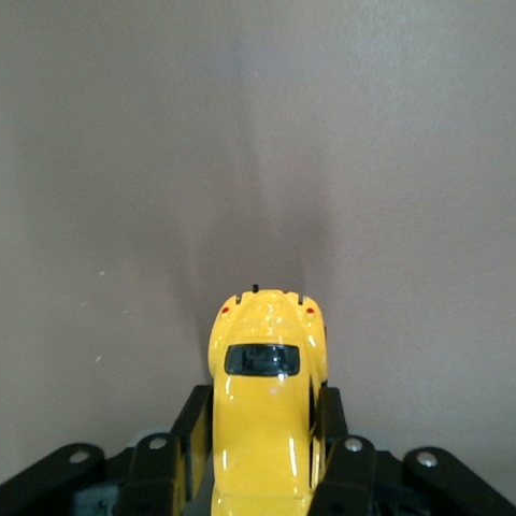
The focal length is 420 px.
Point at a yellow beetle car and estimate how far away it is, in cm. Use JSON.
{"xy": [268, 339], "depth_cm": 14.2}
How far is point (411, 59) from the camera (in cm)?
18.2
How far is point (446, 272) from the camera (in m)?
0.190
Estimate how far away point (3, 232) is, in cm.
19.4
